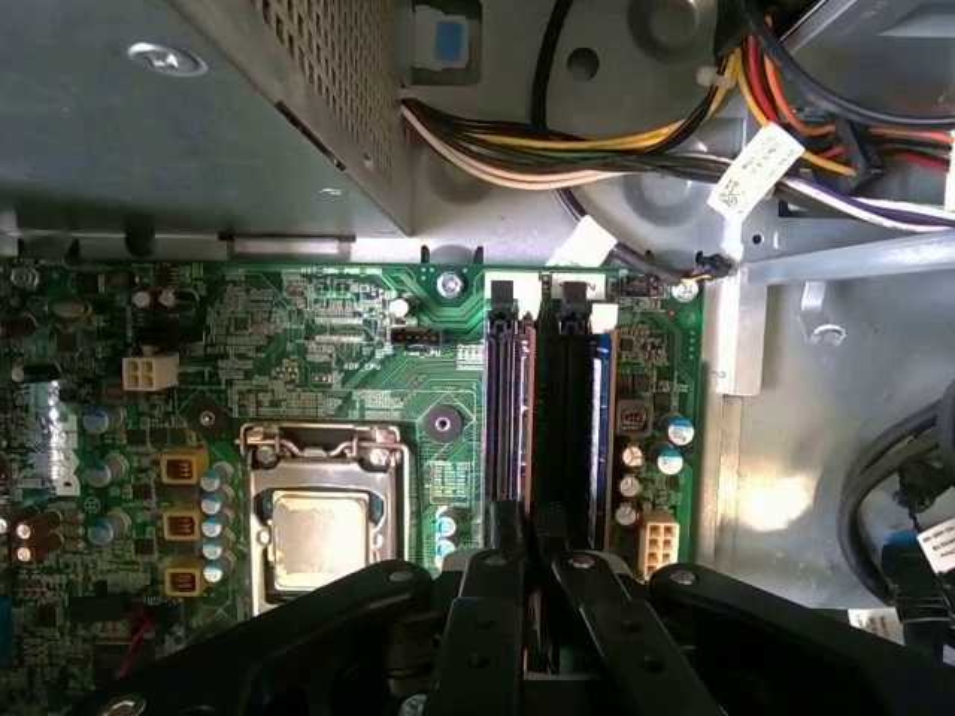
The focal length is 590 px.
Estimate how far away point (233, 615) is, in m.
0.191
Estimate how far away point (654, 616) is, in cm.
9.3
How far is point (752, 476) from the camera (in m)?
0.204
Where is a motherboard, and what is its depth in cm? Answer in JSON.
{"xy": [230, 436], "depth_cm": 18.7}
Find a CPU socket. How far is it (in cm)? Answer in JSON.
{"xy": [330, 507], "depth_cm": 18.4}
